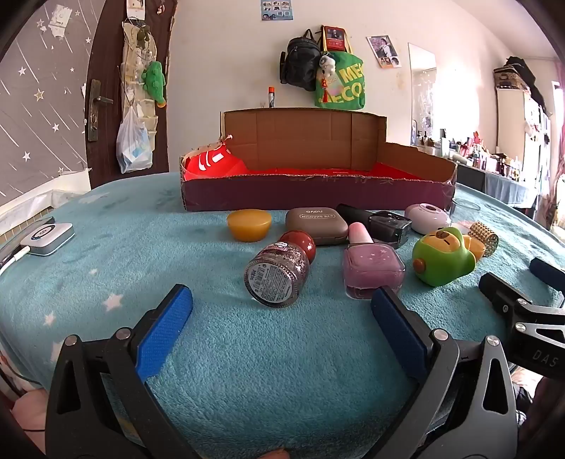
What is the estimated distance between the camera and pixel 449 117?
1.26 metres

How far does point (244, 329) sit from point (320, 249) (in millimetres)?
89

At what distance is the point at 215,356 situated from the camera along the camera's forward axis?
0.08 meters

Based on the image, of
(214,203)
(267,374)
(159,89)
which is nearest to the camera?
(267,374)

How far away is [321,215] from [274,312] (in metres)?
0.10

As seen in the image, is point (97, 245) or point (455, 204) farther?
point (455, 204)

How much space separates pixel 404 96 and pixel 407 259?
5.431 feet

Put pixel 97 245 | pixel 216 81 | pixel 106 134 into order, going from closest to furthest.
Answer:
pixel 97 245, pixel 106 134, pixel 216 81

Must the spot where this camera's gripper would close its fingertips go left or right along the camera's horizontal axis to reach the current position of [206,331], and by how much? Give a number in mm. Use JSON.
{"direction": "left", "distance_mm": 35}

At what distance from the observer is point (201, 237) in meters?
0.18

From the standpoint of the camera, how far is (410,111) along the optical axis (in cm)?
125.3

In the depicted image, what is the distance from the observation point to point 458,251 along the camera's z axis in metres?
0.10

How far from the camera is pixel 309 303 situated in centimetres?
11.0

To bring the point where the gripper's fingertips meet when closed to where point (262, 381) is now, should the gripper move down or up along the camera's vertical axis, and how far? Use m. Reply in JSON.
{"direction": "down", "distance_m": 0.025}

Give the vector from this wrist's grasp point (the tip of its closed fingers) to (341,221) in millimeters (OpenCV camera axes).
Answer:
(49, -38, 40)

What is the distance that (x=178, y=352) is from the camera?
0.08m

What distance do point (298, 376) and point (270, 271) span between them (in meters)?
0.05

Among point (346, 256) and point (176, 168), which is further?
point (176, 168)

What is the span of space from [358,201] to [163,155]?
138.3 centimetres

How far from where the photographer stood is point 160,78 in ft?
2.67

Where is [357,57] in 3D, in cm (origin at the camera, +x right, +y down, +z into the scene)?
(48.3, -104.5, 99.7)

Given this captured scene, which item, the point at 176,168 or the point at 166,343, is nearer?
the point at 166,343

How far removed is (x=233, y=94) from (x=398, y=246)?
1379mm

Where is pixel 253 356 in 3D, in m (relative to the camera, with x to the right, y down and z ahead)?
(-0.011, 0.055, 0.079)

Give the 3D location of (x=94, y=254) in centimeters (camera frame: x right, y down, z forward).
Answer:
(-16.8, 2.6, 14.1)

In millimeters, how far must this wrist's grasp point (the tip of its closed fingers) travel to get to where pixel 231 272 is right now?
32

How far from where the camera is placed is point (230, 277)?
130 millimetres
